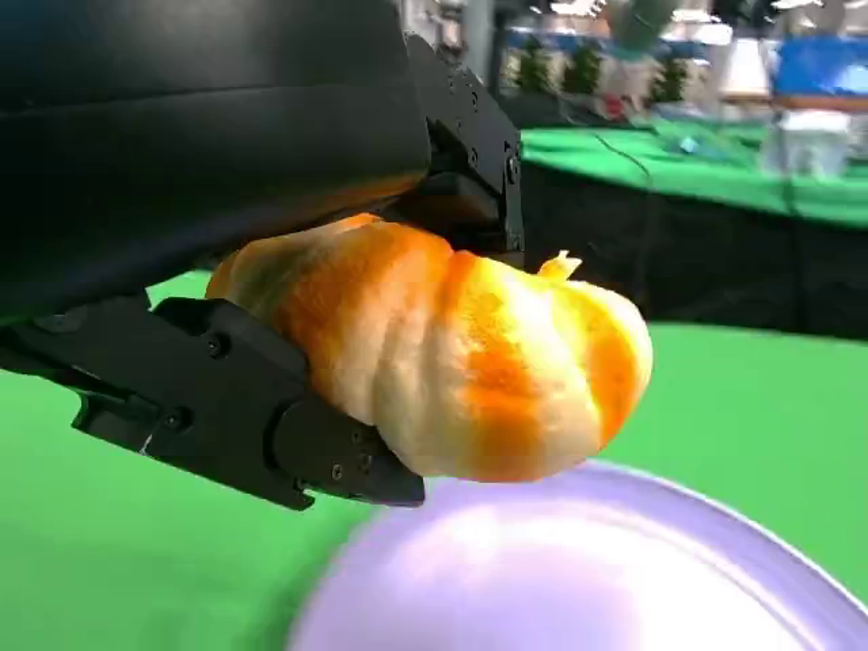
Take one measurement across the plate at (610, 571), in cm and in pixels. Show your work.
True span ~ 16.0 cm
Opposite edges: (338, 556), (804, 556)
Apparent span = 804 - 338 = 466 px
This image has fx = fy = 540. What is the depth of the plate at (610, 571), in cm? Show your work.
Depth = focal length * true span / apparent span = 540 * 16.0 / 466 = 18.5 cm
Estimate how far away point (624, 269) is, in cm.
77.3
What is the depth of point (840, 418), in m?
0.324
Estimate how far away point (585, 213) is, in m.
0.756
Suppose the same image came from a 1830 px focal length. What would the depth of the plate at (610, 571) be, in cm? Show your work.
Depth = focal length * true span / apparent span = 1830 * 16.0 / 466 = 62.8 cm
